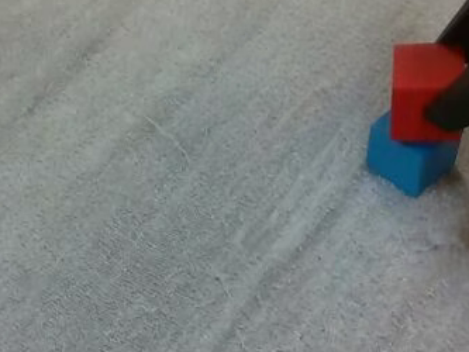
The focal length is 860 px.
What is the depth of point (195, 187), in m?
0.551
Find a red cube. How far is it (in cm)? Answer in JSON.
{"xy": [426, 68], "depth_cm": 47.1}
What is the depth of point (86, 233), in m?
0.537
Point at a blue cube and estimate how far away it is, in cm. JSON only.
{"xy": [413, 166], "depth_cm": 51.0}
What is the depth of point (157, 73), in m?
0.615
